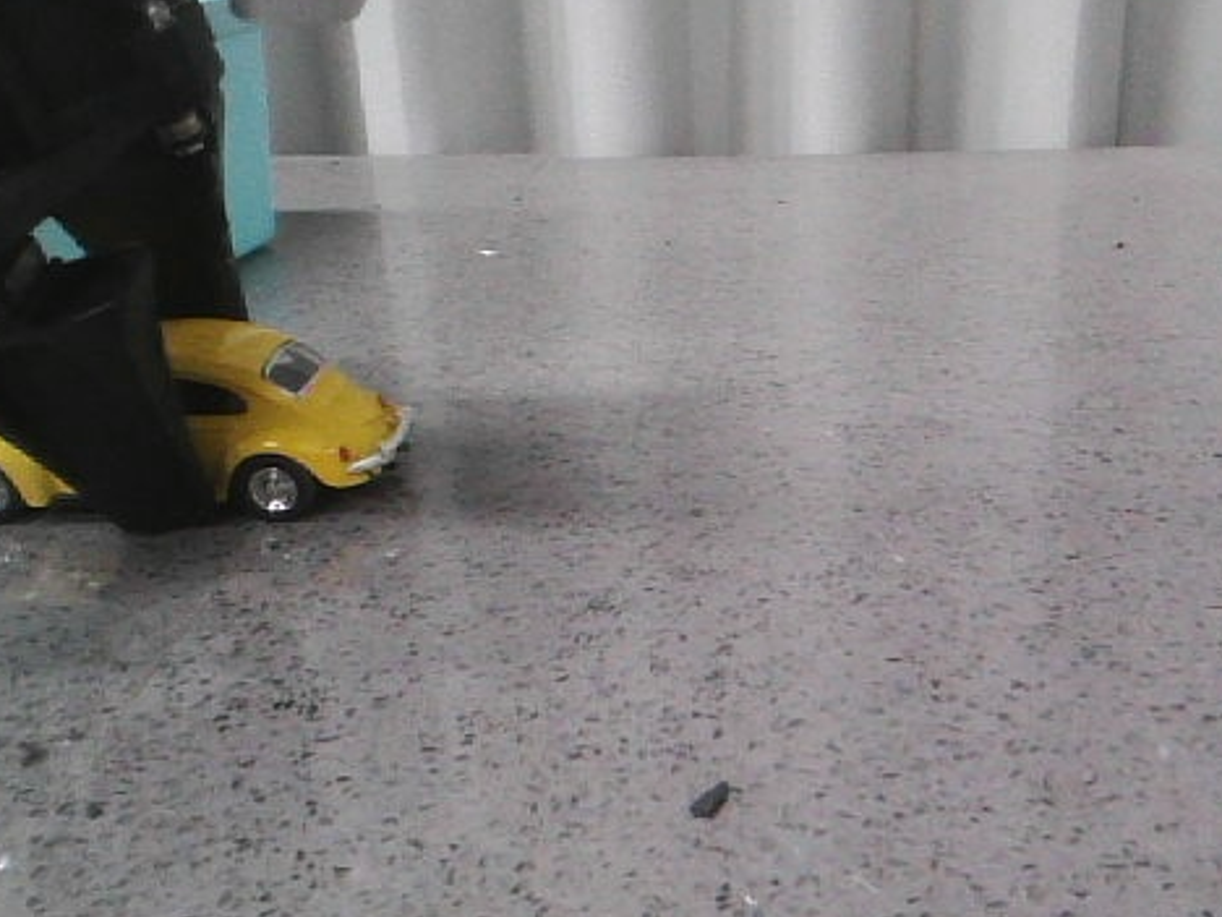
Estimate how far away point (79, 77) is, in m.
0.24
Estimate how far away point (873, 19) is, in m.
0.71
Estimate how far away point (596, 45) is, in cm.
70.1
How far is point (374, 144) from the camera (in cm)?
72.9
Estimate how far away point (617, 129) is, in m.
0.72
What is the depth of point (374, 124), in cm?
72.7
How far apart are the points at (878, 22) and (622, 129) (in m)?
0.15
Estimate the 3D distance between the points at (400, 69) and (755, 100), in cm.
21.1
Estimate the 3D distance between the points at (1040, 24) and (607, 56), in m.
0.24
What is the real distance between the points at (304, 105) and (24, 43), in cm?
58.3
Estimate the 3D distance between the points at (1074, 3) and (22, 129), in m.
0.58
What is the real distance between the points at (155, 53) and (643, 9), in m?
0.48
